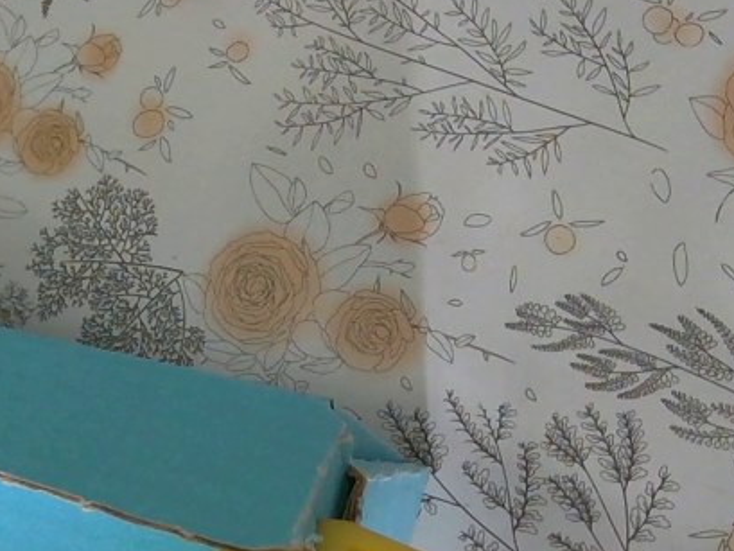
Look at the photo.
1. Taking the spot at (169, 487) as the closer one, how much farther is the spot at (424, 124)? No need to be exact.
Looks like 16 cm.
2. Between the spot at (61, 472) and the spot at (715, 465), which is nearer the lens?
It's the spot at (61, 472).
3. How long would a straight line from the spot at (715, 465) to the spot at (167, 438) be? No need to be exact.
I get 17 cm.
4. How far is the spot at (611, 119) from where the picture was taken? No need to be exact.
About 23 cm.
5. How much distance separates the camera from the spot at (167, 438)? No need to be exact.
Close to 9 cm.
6. How far into the scene is the spot at (90, 8), counting from the camera? No need to be exact.
Approximately 27 cm.
7. Measure the straight-line distance from the spot at (611, 119) to the spot at (169, 487). No need to be exact.
Just about 19 cm.
